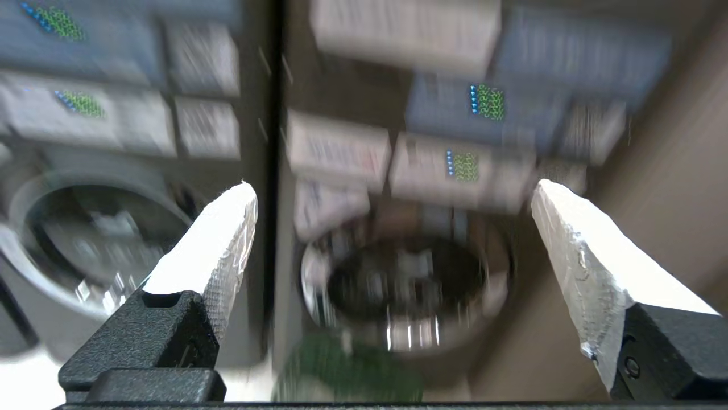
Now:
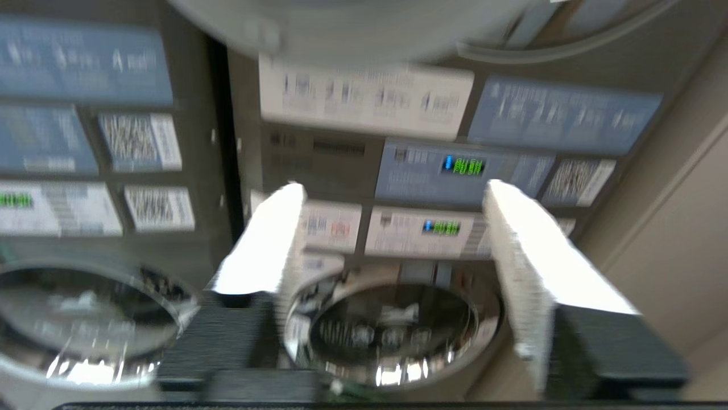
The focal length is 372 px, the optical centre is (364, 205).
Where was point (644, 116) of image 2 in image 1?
[658, 62]
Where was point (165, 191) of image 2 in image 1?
[211, 105]
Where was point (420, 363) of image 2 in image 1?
[431, 326]
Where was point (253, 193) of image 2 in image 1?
[291, 114]
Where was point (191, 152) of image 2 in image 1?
[242, 70]
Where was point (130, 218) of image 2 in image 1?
[178, 131]
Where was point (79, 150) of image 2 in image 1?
[146, 57]
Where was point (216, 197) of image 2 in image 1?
[255, 119]
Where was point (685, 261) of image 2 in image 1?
[698, 228]
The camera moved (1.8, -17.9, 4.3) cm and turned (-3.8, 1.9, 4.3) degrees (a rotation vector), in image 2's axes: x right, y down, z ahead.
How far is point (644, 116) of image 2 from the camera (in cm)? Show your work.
Match in image 1: (658, 62)
Lens distortion: small
With the camera's turn undone = (658, 62) rotated by (3.8, -1.9, -4.3) degrees = (634, 15)
Disparity in y = 15 - 116 = -101 px
Pixels from centre = 15 - 205 = -190 px
Depth = (focal length * move down - pixels from centre * move ahead) / disparity = (372 * (-17.9) - (-190) * 4.3) / (-101) = (-6658.8 - (-817)) / (-101) = -5841.8 / (-101) = 57.8 cm
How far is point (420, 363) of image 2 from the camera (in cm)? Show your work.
Match in image 1: (431, 326)
Lens distortion: small
With the camera's turn undone = (431, 326) rotated by (3.8, -1.9, -4.3) degrees = (425, 294)
Disparity in y = 294 - 363 = -69 px
Pixels from centre = 294 - 205 = 89 px
Depth = (focal length * move down - pixels from centre * move ahead) / disparity = (372 * (-17.9) - 89 * 4.3) / (-69) = (-6658.8 - 382.7) / (-69) = -7041.5 / (-69) = 102.1 cm
